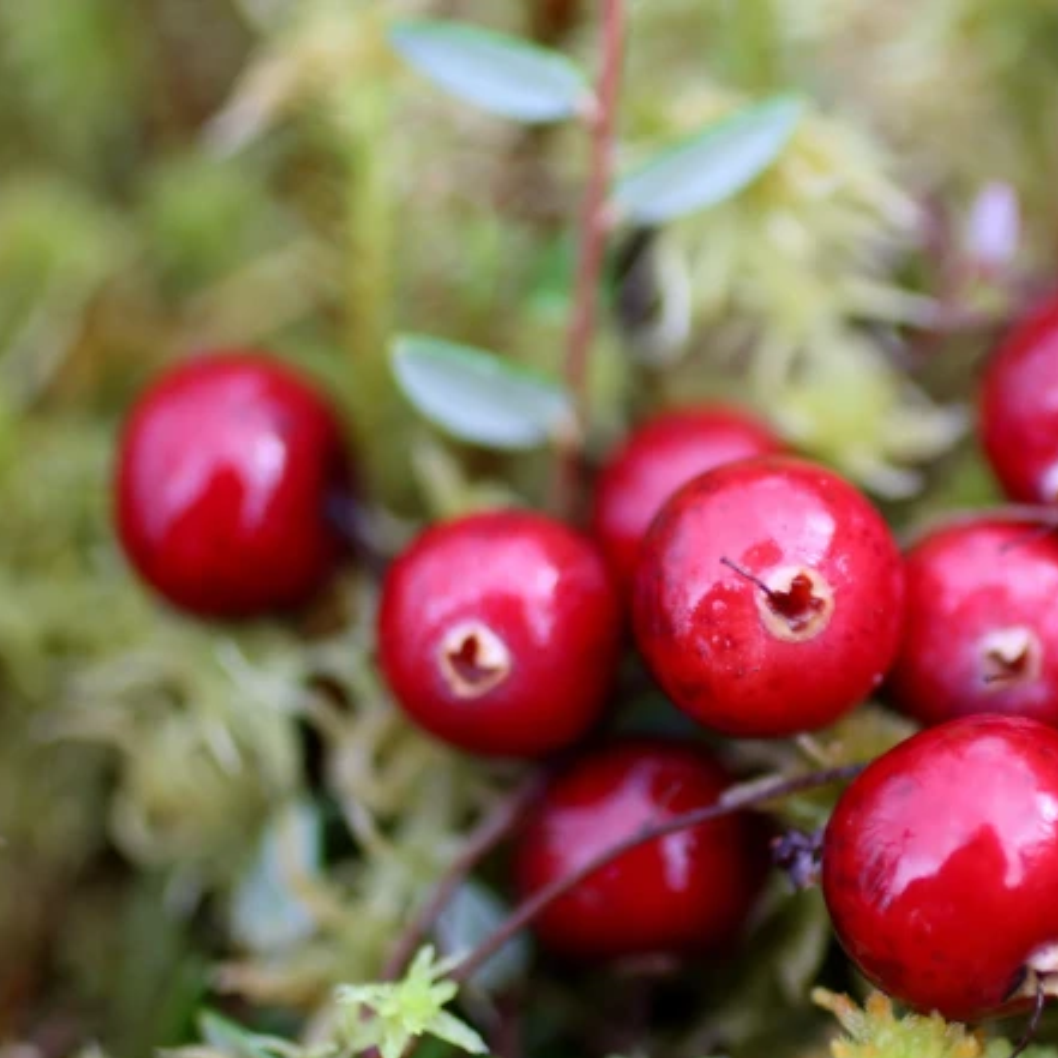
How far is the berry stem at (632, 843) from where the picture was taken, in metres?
0.093
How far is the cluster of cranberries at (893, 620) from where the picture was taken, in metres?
0.091
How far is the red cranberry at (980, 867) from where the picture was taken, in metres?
0.084
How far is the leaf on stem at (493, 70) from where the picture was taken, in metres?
0.109
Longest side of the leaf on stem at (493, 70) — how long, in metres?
0.010
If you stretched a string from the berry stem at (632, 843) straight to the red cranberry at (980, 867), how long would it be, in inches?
0.7
